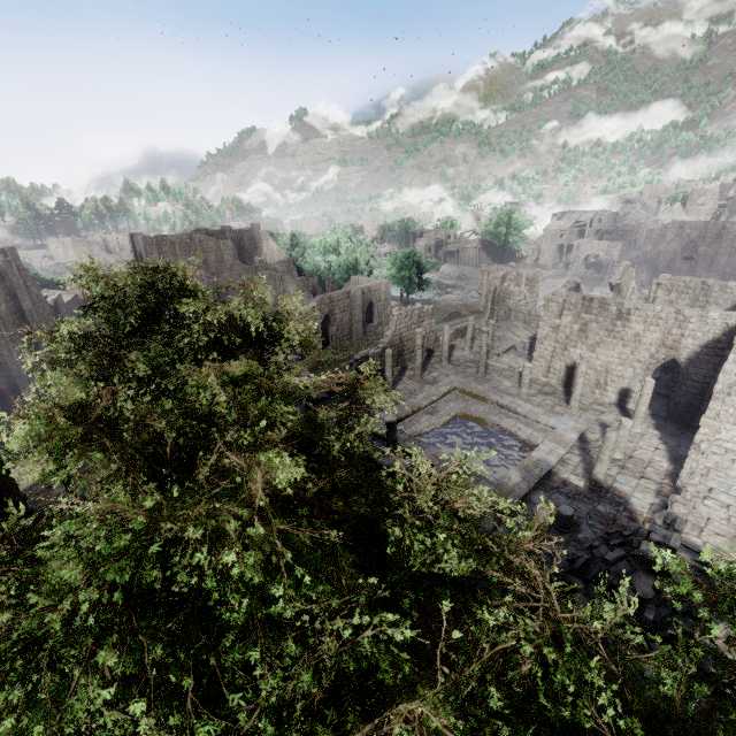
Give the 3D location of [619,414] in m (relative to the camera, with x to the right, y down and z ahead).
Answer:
(16.25, 3.01, 23.80)

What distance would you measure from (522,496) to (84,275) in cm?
2104

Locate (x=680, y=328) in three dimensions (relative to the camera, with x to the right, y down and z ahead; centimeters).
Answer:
(1811, -230, 2134)

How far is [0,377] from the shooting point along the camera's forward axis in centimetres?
2695

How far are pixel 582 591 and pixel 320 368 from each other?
89.2 feet

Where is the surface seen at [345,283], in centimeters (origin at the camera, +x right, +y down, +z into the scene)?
(-300, -1132, 4928)

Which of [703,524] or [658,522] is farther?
[703,524]

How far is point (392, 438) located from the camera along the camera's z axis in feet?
55.6

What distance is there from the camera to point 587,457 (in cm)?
1995

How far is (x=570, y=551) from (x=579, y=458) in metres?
6.54

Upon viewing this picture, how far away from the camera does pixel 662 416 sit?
23.2 metres

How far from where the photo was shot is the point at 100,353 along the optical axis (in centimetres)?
1197

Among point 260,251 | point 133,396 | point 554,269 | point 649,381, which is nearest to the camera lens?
point 133,396

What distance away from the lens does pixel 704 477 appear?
18359 mm

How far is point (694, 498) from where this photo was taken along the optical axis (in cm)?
1712

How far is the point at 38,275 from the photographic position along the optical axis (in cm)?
4522

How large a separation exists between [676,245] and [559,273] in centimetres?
1818

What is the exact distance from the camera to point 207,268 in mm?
48844

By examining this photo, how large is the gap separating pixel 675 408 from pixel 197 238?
50732 mm

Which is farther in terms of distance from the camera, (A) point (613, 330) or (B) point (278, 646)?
(A) point (613, 330)

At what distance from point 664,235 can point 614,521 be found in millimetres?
62892

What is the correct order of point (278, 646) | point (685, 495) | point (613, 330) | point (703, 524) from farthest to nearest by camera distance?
point (613, 330), point (685, 495), point (703, 524), point (278, 646)

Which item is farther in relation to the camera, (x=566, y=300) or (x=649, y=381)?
(x=566, y=300)
